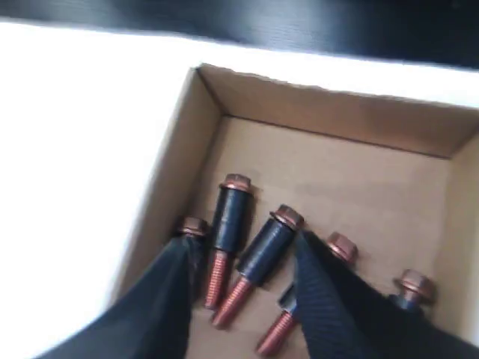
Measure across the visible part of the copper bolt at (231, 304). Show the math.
Real size ≈ 2.8 cm
Edge pixels: (216, 327), (248, 280)
Apparent size = √((248 − 216)² + (327 − 280)²) = 57 px
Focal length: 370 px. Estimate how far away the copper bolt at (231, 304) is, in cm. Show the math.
Depth = focal length × real size / apparent size = 370 × 2.8 / 57 = 18.2 cm
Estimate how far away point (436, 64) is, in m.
0.22
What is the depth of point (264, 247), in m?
0.19
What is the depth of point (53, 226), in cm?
23.0
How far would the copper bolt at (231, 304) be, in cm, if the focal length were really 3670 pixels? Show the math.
Depth = focal length × real size / apparent size = 3670 × 2.8 / 57 = 180.3 cm
